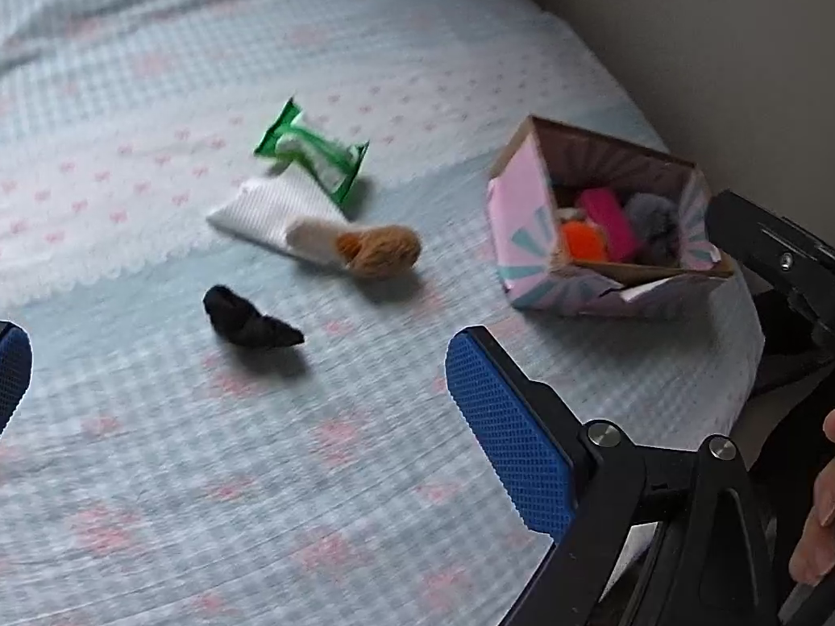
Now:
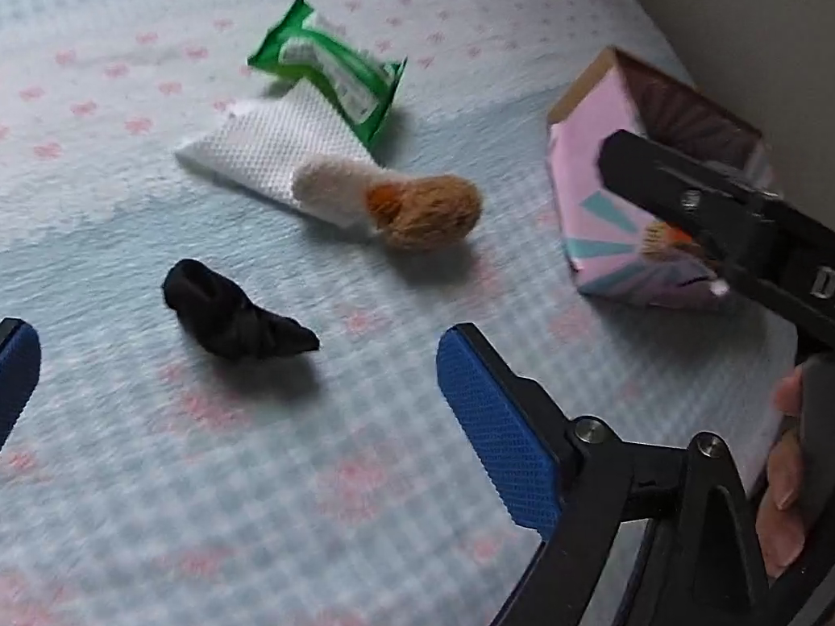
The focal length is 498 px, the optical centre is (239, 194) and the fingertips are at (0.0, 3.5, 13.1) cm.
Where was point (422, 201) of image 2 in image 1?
[373, 243]
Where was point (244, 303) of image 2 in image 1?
[256, 313]
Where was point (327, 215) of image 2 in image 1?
[311, 256]
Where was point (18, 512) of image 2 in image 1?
[104, 459]
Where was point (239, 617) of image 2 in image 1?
[256, 531]
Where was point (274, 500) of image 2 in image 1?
[278, 446]
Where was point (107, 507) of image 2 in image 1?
[166, 452]
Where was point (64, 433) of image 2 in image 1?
[137, 402]
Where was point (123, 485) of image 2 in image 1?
[177, 436]
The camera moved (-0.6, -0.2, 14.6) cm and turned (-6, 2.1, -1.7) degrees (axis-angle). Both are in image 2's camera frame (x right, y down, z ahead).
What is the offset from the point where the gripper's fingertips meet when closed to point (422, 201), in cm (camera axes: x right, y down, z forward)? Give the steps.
Match in image 1: (373, 243)
Lens distortion: small
With the camera's turn undone = (373, 243) rotated by (6, -2.1, 1.7) degrees = (352, 194)
Disparity in x = 352 − 422 = -70 px
Pixels from centre = 352 − 239 = 113 px
Depth = (focal length × move right − pixels from centre × move ahead) / disparity = (498 × (-0.6) − 113 × 14.6) / (-70) = (-298.8 − 1649.8) / (-70) = -1948.6 / (-70) = 27.8 cm
Right of the camera ≈ 10.8 cm
Down from the camera ≈ 0.4 cm
Offset = (right, down, depth) − fingertips = (10.8, 0.4, 27.8) − (0.0, 3.5, 13.1) = (10.8, -3.1, 14.7) cm
Would closing now pinch that exact spot? no
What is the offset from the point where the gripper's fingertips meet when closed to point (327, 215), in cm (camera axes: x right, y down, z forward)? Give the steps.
Match in image 1: (311, 256)
Lens distortion: small
With the camera's turn undone = (311, 256) rotated by (6, -2.1, 1.7) degrees = (291, 205)
Disparity in x = 291 − 327 = -36 px
Pixels from centre = 291 − 239 = 52 px
Depth = (focal length × move right − pixels from centre × move ahead) / disparity = (498 × (-0.6) − 52 × 14.6) / (-36) = (-298.8 − 759.2) / (-36) = -1058 / (-36) = 29.4 cm
Right of the camera = (x − centre x) × depth / focal length = (327 − 239) × 29.4 / 498 = 5.2 cm
Down from the camera = (y − centre y) × depth / focal length = (215 − 194) × 29.4 / 498 = 1.2 cm
Offset = (right, down, depth) − fingertips = (5.2, 1.2, 29.4) − (0.0, 3.5, 13.1) = (5.2, -2.3, 16.3) cm
Would closing now pinch that exact spot? no
